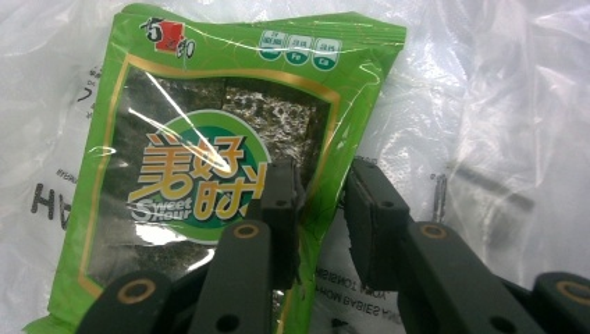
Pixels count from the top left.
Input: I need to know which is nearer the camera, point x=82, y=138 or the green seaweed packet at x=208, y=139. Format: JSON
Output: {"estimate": "green seaweed packet at x=208, y=139"}
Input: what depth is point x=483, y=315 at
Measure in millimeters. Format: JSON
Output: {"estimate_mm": 47}
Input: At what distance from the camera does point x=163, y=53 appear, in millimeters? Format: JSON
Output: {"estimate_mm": 111}
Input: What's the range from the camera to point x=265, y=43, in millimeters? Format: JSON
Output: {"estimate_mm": 104}
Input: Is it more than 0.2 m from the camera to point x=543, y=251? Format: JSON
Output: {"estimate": false}
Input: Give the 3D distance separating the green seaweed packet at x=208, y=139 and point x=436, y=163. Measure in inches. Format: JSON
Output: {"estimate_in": 3.4}
